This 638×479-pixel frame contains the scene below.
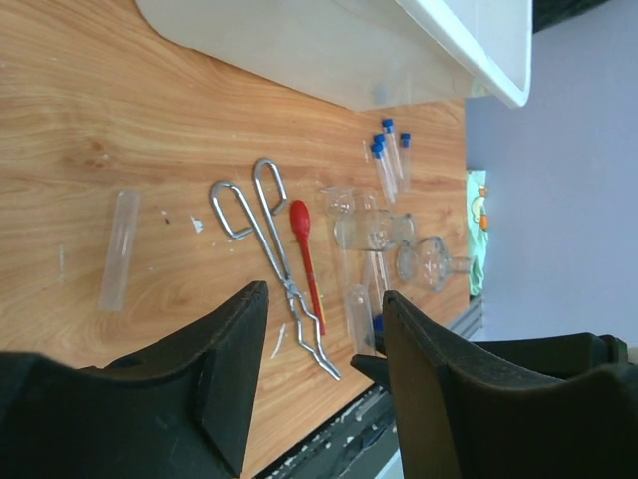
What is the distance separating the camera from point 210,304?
0.303 metres

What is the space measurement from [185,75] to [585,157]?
73.8 centimetres

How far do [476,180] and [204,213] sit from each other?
0.668 m

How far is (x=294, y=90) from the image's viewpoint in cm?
37.2

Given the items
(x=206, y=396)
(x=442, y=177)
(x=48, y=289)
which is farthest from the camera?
(x=442, y=177)

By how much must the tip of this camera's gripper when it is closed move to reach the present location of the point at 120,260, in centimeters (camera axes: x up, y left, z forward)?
(0.7, 13.0, 9.8)

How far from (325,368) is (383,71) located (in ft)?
0.967

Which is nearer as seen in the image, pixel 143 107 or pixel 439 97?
pixel 143 107

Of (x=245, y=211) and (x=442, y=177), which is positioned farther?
(x=442, y=177)

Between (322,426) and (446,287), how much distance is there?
1.223 feet

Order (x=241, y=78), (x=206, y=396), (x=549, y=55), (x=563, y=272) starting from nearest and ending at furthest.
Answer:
(x=206, y=396)
(x=241, y=78)
(x=549, y=55)
(x=563, y=272)

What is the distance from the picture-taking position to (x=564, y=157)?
2.435 ft

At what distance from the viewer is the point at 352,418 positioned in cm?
46.6

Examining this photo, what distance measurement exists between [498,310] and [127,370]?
0.917 metres

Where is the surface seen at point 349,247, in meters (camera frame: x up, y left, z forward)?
(-0.006, -0.027, 0.435)

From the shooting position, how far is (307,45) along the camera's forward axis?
0.854ft

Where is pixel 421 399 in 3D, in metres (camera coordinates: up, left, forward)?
(-0.034, -0.021, 0.084)

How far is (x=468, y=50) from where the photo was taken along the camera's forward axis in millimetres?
231

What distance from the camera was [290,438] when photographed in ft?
1.245

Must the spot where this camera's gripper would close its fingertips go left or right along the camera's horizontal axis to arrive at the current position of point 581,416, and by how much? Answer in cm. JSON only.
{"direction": "right", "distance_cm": 2.6}

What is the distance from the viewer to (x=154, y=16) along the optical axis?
24.7 cm

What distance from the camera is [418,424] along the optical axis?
87 millimetres

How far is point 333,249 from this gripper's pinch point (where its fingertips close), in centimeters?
27.8

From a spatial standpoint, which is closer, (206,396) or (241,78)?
(206,396)

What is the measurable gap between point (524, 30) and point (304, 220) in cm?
27.9

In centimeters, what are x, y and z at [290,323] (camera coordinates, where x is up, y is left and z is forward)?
(-7.8, 3.3, 37.6)

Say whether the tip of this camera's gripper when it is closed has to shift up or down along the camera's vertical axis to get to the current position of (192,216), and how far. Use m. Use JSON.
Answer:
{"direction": "up", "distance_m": 0.038}
